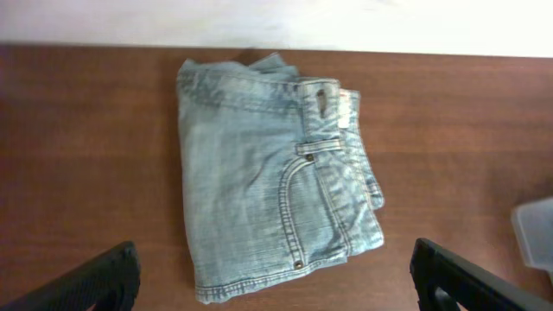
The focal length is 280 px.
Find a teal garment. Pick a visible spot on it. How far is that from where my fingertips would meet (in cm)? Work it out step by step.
Where the fingertips would meet: pixel (274, 255), depth ≈ 9.5 cm
Teal garment: pixel (282, 193), depth ≈ 29.2 cm
Ahead = object depth − fingertip depth = 29.2 − 9.5 = 19.7 cm
Right of the fingertips ≈ 0.7 cm
Down from the fingertips ≈ 0.5 cm
Total distance = √(ahead² + right² + down²) = √(19.7² + 0.7² + 0.5²) = 19.7 cm
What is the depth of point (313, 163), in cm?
31.1
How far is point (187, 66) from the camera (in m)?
0.31
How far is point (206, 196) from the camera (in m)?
0.28
